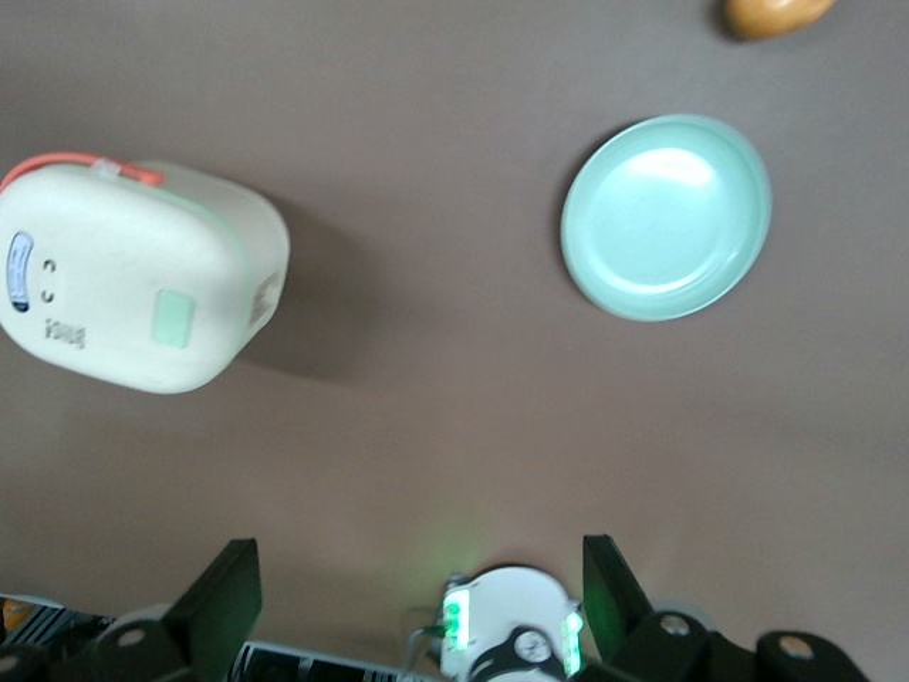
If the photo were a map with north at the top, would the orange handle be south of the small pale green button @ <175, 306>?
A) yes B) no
B
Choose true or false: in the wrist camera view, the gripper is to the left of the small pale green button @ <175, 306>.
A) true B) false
B
